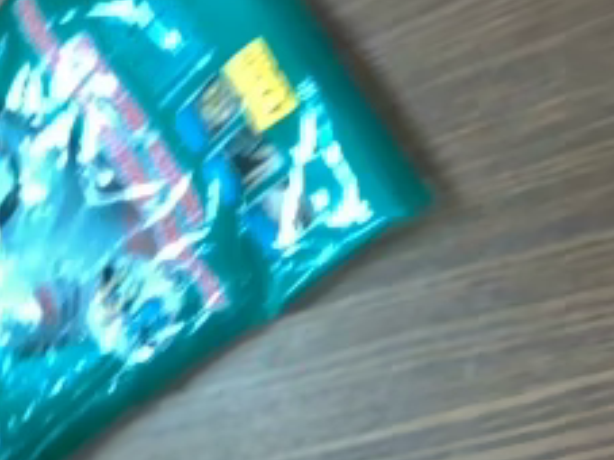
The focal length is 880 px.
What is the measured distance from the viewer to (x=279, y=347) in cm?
24.7

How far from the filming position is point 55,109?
25.5 cm

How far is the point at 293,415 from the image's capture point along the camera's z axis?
0.246 meters

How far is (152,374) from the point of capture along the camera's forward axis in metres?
0.251

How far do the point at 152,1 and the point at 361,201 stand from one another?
0.082m

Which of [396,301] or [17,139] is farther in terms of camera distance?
[17,139]

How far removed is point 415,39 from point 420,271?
6.0cm

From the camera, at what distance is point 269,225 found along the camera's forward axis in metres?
0.228

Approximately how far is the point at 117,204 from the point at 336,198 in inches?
2.67

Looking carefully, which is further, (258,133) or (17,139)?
(17,139)

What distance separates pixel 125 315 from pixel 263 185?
0.059 meters

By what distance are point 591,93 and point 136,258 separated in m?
0.126

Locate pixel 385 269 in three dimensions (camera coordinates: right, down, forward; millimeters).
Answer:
(20, 10, 233)

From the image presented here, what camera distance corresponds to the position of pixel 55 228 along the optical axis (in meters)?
0.261

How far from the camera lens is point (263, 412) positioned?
0.819 feet

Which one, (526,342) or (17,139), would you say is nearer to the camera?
(526,342)

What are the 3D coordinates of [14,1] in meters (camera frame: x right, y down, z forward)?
(-0.091, -0.071, 0.261)

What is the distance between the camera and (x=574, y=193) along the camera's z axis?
21.3 cm

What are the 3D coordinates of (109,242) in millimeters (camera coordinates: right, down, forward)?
(-58, 3, 250)

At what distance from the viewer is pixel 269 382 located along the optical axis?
0.249 m

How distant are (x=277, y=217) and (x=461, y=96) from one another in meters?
0.055
